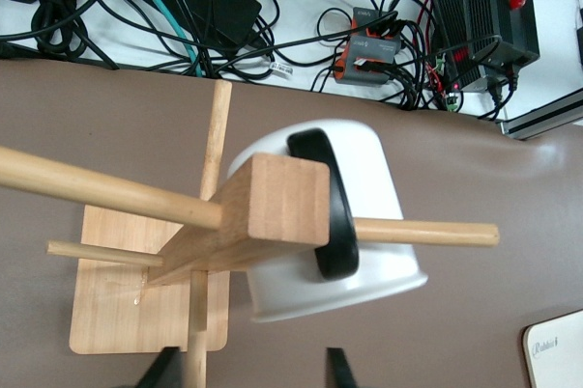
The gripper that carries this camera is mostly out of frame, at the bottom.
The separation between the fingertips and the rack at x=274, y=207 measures 9 cm.
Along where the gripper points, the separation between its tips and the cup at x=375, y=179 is 2 cm.
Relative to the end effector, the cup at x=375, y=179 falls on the right.
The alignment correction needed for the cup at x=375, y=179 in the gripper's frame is 6 cm right and 9 cm up.
